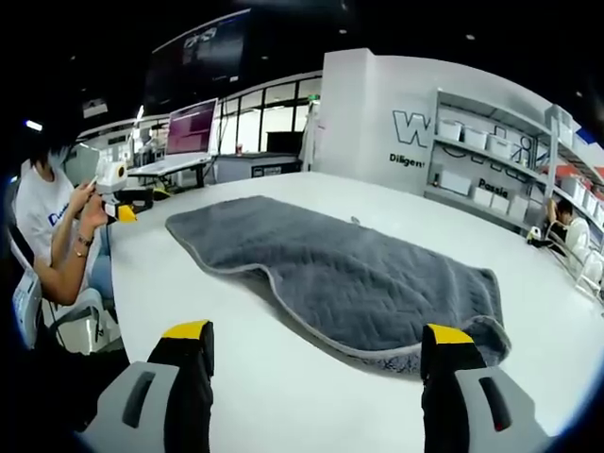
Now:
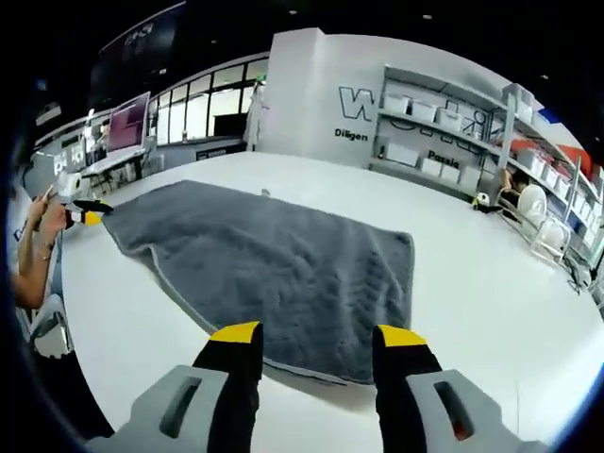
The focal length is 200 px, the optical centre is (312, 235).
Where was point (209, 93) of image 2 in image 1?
[260, 109]
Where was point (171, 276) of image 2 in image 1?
[291, 309]
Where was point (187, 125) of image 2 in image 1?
[239, 139]
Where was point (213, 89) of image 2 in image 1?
[265, 105]
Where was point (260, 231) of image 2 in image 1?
[372, 263]
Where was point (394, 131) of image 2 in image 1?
[447, 158]
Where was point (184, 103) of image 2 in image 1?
[235, 116]
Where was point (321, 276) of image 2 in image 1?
[440, 312]
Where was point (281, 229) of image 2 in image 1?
[390, 262]
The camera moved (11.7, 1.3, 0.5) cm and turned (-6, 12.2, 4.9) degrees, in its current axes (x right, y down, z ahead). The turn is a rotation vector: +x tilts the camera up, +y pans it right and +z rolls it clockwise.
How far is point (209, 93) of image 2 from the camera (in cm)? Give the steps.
Same point in image 1: (260, 109)
Lens distortion: too large to triangulate
Depth ~ 324.7 cm
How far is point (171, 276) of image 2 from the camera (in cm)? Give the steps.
Same point in image 1: (291, 309)
Lens distortion: too large to triangulate
Depth ~ 20.5 cm
